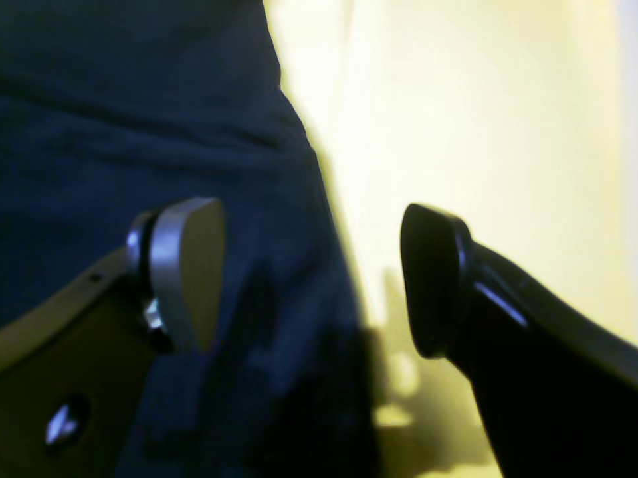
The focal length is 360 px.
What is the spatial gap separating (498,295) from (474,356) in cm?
1.7

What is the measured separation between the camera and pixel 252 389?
0.595 feet

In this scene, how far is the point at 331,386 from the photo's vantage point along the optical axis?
0.625 feet

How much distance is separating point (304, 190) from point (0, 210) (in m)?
0.150

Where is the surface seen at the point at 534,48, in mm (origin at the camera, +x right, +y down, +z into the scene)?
(163, -144, 279)

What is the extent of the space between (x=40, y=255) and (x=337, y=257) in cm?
14.8

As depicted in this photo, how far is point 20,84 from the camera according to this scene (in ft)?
0.596

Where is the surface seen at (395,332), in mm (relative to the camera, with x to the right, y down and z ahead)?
(43, 53, 207)

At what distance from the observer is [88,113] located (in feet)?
0.615

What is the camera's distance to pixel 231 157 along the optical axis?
202 millimetres

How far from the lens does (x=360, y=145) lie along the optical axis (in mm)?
225

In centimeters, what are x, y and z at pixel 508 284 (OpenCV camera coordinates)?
(3.8, 0.9, 7.4)

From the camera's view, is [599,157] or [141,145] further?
[599,157]

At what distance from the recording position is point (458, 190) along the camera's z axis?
235 mm

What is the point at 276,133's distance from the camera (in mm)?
211

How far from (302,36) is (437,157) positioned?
116mm

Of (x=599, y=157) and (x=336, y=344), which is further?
(x=599, y=157)

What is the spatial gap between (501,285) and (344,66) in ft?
0.658

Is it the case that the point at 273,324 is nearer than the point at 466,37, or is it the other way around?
the point at 273,324

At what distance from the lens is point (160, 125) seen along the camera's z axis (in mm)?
196

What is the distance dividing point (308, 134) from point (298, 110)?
0.016 meters
